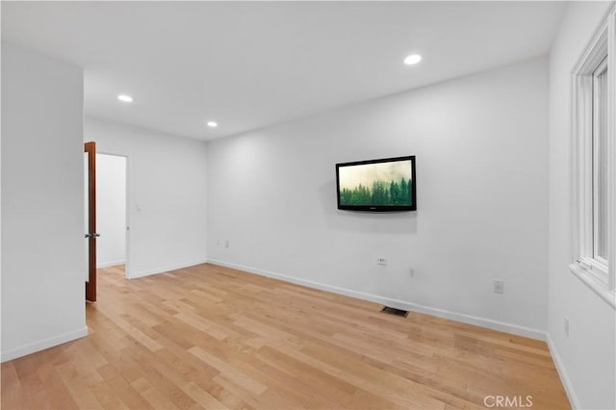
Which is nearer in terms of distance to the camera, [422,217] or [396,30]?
[396,30]

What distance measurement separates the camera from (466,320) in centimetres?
283

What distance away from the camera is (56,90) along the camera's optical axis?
2.51 metres

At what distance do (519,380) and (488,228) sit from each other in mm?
1340

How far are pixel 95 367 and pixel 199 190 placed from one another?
158 inches

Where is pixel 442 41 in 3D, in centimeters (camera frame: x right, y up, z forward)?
(114, 138, 224)

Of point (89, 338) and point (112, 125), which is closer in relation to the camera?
point (89, 338)

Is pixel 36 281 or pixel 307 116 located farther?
pixel 307 116

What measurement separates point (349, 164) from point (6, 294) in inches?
143

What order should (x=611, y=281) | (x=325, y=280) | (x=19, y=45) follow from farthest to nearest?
1. (x=325, y=280)
2. (x=19, y=45)
3. (x=611, y=281)

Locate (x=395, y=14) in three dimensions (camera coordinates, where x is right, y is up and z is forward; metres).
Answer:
(0.63, 1.38, 1.93)

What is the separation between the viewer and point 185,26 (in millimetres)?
2043

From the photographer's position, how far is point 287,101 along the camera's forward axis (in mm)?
3586

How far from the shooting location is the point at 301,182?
4.25 metres

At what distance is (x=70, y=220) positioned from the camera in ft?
8.49

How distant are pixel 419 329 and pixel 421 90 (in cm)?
266

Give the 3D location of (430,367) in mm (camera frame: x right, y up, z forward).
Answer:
(976, -1290, 2104)

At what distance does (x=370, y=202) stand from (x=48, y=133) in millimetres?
3430

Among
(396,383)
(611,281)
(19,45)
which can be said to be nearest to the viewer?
(611,281)

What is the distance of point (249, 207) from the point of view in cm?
505

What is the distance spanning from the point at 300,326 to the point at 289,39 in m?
2.76

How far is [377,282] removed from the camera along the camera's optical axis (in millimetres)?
3459

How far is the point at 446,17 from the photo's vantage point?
77.1 inches
